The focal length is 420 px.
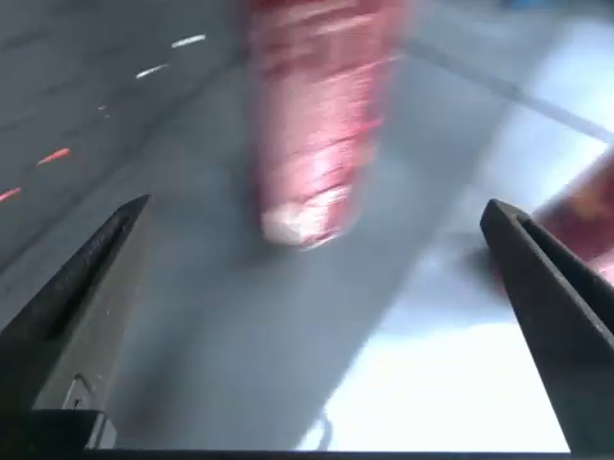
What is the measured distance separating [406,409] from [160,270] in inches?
6.61

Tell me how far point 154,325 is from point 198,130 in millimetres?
139

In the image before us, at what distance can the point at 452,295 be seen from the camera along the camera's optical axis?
26.9 centimetres

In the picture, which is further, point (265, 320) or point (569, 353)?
point (265, 320)

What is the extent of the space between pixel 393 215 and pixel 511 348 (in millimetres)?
109

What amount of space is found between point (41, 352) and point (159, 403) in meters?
0.176

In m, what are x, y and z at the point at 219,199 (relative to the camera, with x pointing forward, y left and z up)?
(0.289, 0.060, 0.021)

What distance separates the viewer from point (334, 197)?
248 mm

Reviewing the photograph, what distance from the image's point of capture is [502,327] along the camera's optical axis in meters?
0.261

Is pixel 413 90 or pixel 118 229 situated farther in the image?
pixel 413 90

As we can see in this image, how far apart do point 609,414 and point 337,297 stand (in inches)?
7.47

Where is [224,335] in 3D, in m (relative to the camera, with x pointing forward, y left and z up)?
(0.248, 0.049, -0.063)

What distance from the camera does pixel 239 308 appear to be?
0.257 m

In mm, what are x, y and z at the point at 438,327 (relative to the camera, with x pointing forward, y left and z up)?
(258, -79, -59)

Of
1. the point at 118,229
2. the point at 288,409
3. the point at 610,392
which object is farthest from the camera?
the point at 288,409

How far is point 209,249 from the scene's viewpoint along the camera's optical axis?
10.73 inches

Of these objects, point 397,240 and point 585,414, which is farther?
point 397,240

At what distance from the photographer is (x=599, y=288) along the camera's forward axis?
9.0 centimetres

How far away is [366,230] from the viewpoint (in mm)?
289

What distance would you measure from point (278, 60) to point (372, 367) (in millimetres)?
173

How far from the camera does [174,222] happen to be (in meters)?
0.278

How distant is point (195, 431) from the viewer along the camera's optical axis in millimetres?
222

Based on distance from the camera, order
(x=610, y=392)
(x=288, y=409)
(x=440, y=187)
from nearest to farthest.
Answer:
(x=610, y=392) → (x=288, y=409) → (x=440, y=187)
